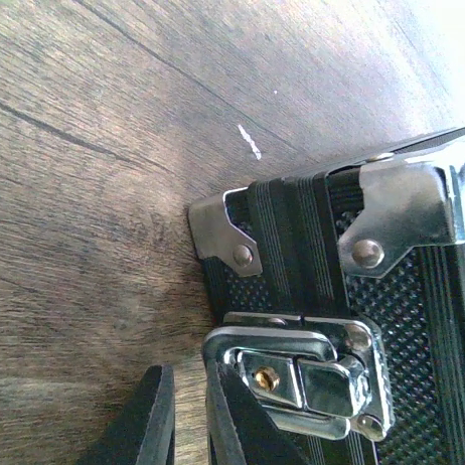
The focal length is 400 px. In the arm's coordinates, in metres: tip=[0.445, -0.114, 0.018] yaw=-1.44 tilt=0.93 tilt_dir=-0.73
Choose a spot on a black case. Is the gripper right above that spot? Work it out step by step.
Black case: at (438, 306)
Spot straight below the gripper: (166, 383)
Offset right in the image ≈ 0.015 m
Offset up in the image ≈ 0.019 m
Image right, in the arm's axes = (cos(yaw), sin(yaw)) = (cos(-1.44), sin(-1.44)) = (0.130, -0.991)
Image up, in the arm's axes = (-sin(yaw), cos(yaw)) = (0.991, 0.130)
Move = offset right × image right + offset up × image up = 0.015 × (0.130, -0.991) + 0.019 × (0.991, 0.130) = (0.021, -0.012) m
New position = tip + move = (0.445, -0.114) + (0.021, -0.012) = (0.466, -0.126) m
Distance to move = √(0.021² + (-0.012)²) = 0.024 m
Lined up (within 0.02 m)? 0.024 ≥ 0.02, so no
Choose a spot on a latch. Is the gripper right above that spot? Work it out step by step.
Latch: at (315, 371)
Spot straight below the gripper: (166, 383)
Offset right in the image ≈ 0.008 m
Offset up in the image ≈ 0.006 m
Image right, in the arm's axes = (cos(yaw), sin(yaw)) = (cos(-1.44), sin(-1.44)) = (0.130, -0.991)
Image up, in the arm's axes = (-sin(yaw), cos(yaw)) = (0.991, 0.130)
Move = offset right × image right + offset up × image up = 0.008 × (0.130, -0.991) + 0.006 × (0.991, 0.130) = (0.007, -0.007) m
New position = tip + move = (0.445, -0.114) + (0.007, -0.007) = (0.452, -0.121) m
Distance to move = √(0.007² + (-0.007)²) = 0.010 m
Lined up (within 0.02 m)? 0.010 < 0.02, so yes
